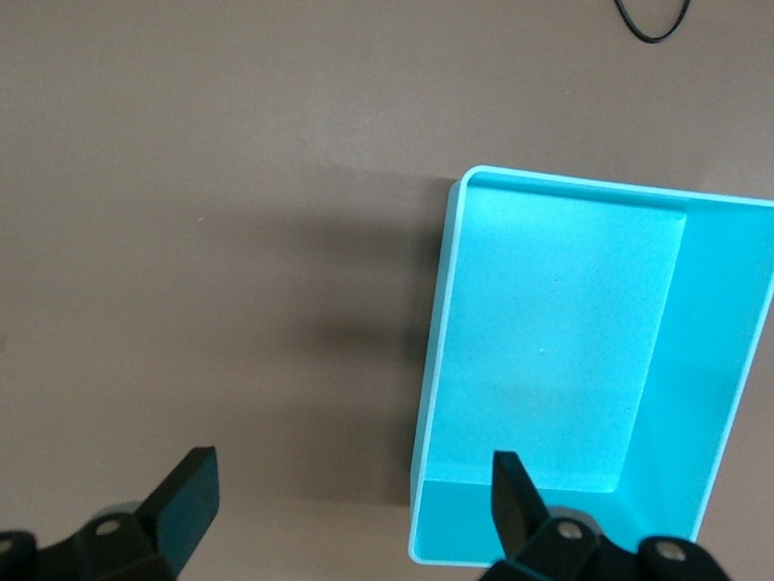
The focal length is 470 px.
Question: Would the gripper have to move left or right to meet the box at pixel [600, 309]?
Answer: Right.

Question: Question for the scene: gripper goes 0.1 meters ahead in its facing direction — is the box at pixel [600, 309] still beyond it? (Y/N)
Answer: Y.

